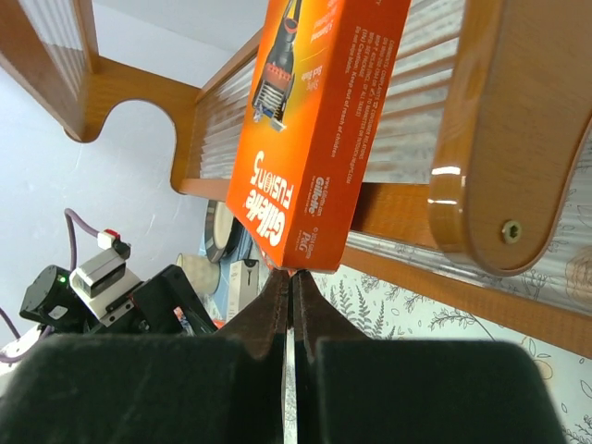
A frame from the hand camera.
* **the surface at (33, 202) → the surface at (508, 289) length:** 94.2 cm.
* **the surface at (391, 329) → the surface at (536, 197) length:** 26.2 cm.
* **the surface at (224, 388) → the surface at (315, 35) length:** 12.1 cm.
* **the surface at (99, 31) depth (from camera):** 78.2 cm.
